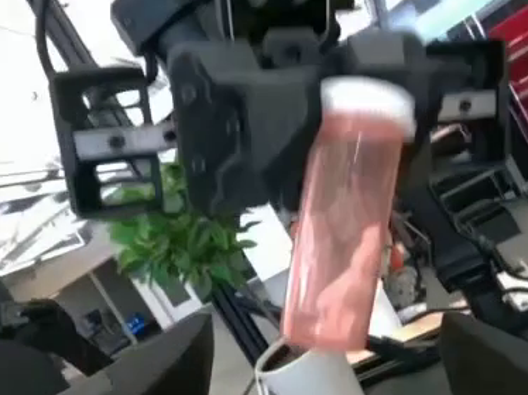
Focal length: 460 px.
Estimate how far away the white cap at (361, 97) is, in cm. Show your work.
Physical span ≈ 2.4 cm
Edge pixels: (321, 85), (412, 114)
Span in the image = √((412 − 321)² + (114 − 85)²) = 96 px
Distance = focal length × physical span / span in the image = 460 × 2.4 / 96 = 11.5 cm
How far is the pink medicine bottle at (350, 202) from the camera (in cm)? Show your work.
Physical span ≈ 6.9 cm
Edge pixels: (324, 349), (372, 80)
Span in the image = √((372 − 324)² + (349 − 80)²) = 273 px
Distance = focal length × physical span / span in the image = 460 × 6.9 / 273 = 11.6 cm
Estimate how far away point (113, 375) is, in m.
0.072
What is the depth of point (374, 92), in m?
0.111
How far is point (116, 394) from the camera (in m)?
0.066
